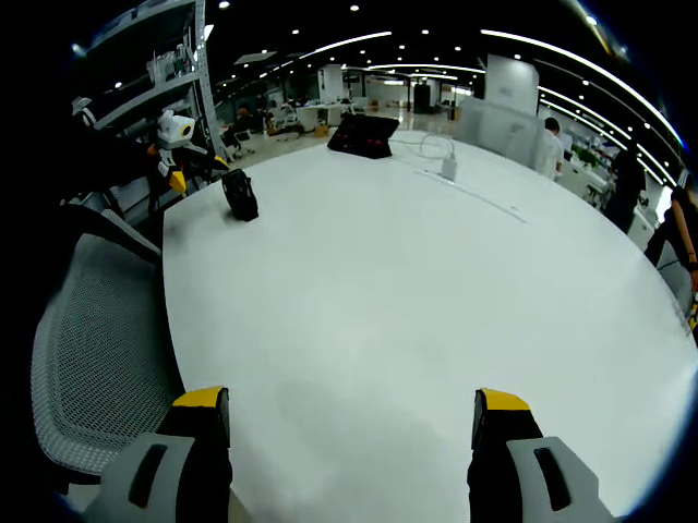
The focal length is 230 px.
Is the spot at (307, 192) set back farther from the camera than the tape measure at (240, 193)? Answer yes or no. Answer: yes
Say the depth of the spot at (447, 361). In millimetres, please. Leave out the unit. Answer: 190
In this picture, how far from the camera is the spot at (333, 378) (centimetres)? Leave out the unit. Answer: 18.7
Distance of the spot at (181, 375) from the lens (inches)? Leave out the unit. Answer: 7.1
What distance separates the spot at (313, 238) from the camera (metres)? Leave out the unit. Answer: 0.326
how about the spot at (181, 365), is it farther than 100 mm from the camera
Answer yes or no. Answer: yes
